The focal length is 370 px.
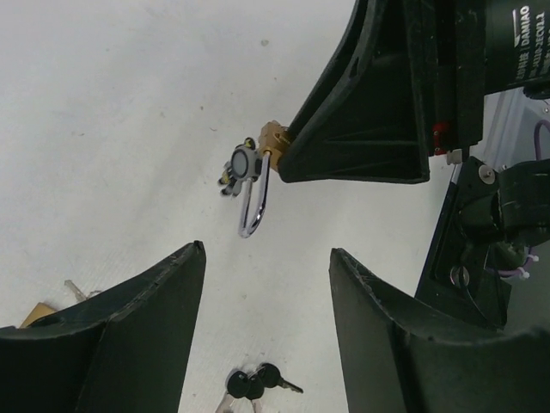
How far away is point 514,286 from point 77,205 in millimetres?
563

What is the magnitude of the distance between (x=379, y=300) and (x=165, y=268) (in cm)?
6.4

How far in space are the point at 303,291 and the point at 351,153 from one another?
0.840 feet

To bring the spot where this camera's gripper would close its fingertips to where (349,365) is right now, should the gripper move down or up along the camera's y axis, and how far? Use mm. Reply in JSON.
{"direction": "down", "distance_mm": 26}

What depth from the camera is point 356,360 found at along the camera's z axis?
96 mm

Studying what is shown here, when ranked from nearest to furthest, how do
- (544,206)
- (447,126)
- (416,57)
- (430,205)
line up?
(416,57) → (447,126) → (544,206) → (430,205)

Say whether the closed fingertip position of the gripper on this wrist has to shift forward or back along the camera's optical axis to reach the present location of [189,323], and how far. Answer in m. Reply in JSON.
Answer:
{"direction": "back", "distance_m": 0.021}

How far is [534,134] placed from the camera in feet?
1.975

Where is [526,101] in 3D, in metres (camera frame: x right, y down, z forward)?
(0.422, -0.175, 0.616)

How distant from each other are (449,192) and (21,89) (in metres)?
0.532

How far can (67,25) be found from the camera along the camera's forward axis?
414 mm

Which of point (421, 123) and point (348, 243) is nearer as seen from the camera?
point (421, 123)

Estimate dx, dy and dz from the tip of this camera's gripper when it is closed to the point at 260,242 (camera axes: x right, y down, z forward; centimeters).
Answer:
(-1.2, 2.1, 26.8)

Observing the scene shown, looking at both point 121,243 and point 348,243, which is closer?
point 121,243

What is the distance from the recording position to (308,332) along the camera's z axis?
40.7 cm

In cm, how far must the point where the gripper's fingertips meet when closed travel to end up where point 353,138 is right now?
7.7

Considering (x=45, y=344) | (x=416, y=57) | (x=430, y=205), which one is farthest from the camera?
(x=430, y=205)

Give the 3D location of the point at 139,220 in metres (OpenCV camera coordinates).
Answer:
(-0.140, 0.015, 0.385)

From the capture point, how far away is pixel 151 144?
0.409 metres

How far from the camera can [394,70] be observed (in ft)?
0.503

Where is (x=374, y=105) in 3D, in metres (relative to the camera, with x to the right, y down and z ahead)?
(0.046, -0.046, 0.170)

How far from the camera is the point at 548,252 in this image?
553 millimetres

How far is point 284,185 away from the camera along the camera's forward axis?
0.443 meters

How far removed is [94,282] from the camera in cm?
35.7

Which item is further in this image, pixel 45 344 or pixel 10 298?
pixel 10 298

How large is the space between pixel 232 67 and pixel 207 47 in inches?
1.51

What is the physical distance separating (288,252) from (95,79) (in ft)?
0.938
